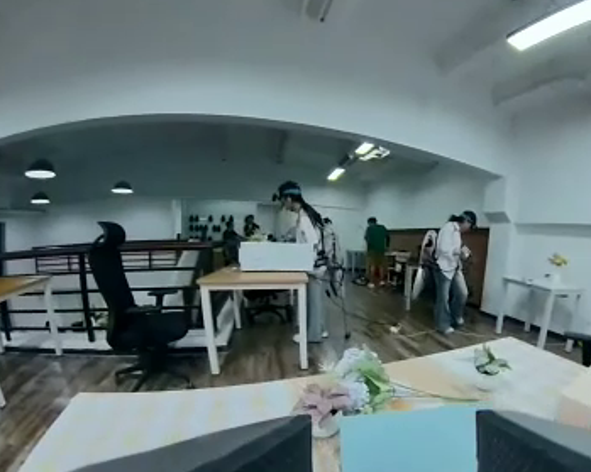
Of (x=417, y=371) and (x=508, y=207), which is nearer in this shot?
(x=417, y=371)

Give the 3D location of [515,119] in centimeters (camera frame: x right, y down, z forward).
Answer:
(276.4, -179.9, 257.5)

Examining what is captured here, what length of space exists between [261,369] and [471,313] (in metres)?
3.000

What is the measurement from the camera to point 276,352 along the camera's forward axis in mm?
2256

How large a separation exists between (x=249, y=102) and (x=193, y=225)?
4.892 meters

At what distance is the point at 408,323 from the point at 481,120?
2810 millimetres

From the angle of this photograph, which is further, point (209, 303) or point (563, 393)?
point (209, 303)

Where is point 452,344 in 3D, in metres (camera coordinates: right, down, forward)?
(1.556, 1.098, 2.104)

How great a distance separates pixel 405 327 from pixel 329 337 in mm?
965

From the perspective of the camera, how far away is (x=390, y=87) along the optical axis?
99.45 inches

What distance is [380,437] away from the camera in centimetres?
23.8

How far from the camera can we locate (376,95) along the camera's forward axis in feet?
8.246

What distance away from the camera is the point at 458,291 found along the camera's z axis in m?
2.538

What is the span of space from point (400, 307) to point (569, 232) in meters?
2.618

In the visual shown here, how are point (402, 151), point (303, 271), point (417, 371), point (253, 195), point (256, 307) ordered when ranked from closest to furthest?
point (417, 371) → point (303, 271) → point (402, 151) → point (256, 307) → point (253, 195)

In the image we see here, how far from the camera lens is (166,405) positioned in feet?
1.433

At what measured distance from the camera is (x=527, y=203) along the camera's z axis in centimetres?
234.1

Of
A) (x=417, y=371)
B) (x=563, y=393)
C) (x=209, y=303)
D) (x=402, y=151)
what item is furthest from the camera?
(x=402, y=151)

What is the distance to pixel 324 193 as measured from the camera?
633.9 centimetres

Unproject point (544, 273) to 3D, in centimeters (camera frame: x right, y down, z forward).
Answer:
(285.9, 32.1, 204.5)

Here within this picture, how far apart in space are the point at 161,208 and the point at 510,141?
302.29 inches

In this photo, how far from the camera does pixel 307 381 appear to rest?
0.494 metres

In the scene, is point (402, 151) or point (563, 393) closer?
point (563, 393)
